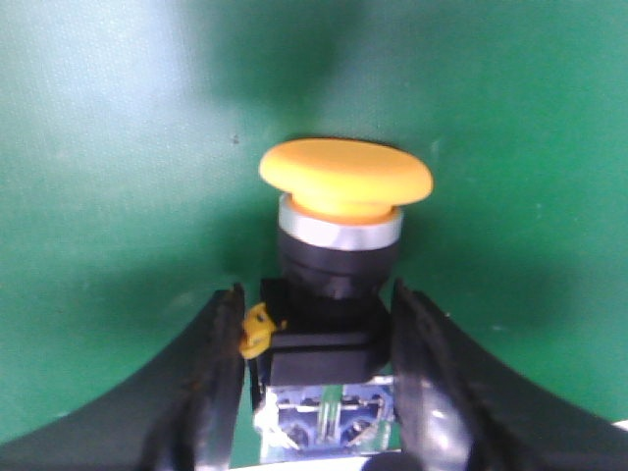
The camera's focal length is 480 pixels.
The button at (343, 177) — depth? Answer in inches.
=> 4.3 in
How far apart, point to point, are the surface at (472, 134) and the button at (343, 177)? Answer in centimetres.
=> 4.1 cm
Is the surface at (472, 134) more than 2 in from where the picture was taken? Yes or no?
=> Yes
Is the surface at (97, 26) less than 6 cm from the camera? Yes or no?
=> No
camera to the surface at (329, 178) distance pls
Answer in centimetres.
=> 11.0 cm
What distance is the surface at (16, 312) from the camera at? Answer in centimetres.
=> 13.5 cm
